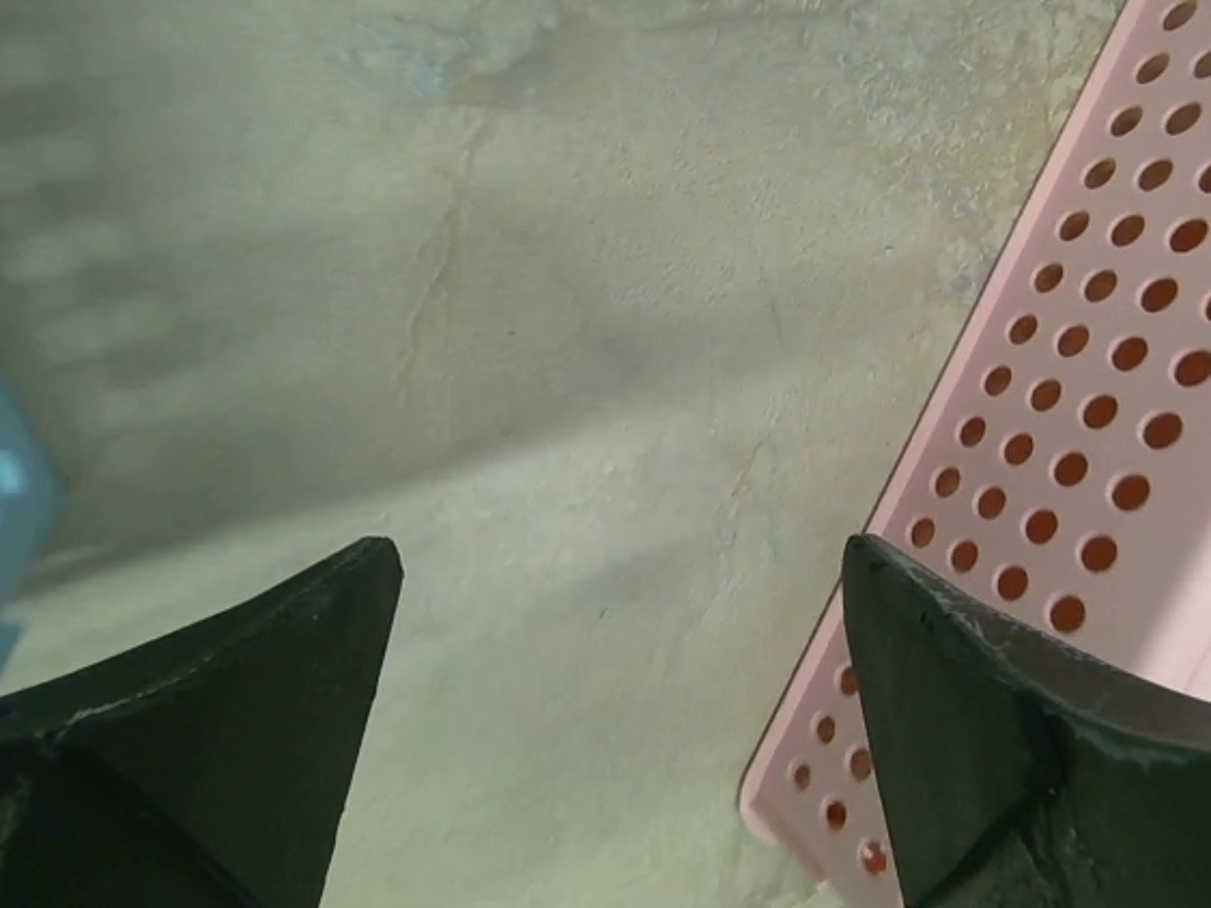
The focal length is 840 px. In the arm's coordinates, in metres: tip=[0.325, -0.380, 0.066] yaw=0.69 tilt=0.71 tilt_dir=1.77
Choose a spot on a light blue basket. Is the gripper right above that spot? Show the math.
Light blue basket: pixel (11, 483)
Where the gripper would land: (544, 476)
Offset right in the picture ≈ -0.099 m
Offset up in the picture ≈ 0.012 m
Picture right, in the arm's axes = (cos(yaw), sin(yaw)) = (cos(0.69), sin(0.69)) = (0.771, 0.637)
Picture up, in the arm's axes = (-sin(yaw), cos(yaw)) = (-0.637, 0.771)
Move = offset right × picture right + offset up × picture up = -0.099 × (0.771, 0.637) + 0.012 × (-0.637, 0.771) = (-0.084, -0.054) m
Goal = tip + move = (0.325, -0.380) + (-0.084, -0.054) = (0.241, -0.434) m
Distance to move = √((-0.084)² + (-0.054)²) = 0.100 m
Lined up (within 0.02 m)? 0.100 ≥ 0.02, so no
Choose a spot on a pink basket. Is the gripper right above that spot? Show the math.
Pink basket: pixel (1119, 472)
Where the gripper would land: (544, 476)
Offset right in the picture ≈ 0.113 m
Offset up in the picture ≈ 0.007 m
Picture right, in the arm's axes = (cos(yaw), sin(yaw)) = (cos(0.69), sin(0.69)) = (0.771, 0.637)
Picture up, in the arm's axes = (-sin(yaw), cos(yaw)) = (-0.637, 0.771)
Move = offset right × picture right + offset up × picture up = 0.113 × (0.771, 0.637) + 0.007 × (-0.637, 0.771) = (0.083, 0.077) m
Goal = tip + move = (0.325, -0.380) + (0.083, 0.077) = (0.408, -0.303) m
Distance to move = √(0.083² + 0.077²) = 0.113 m
Lined up (within 0.02 m)? 0.113 ≥ 0.02, so no
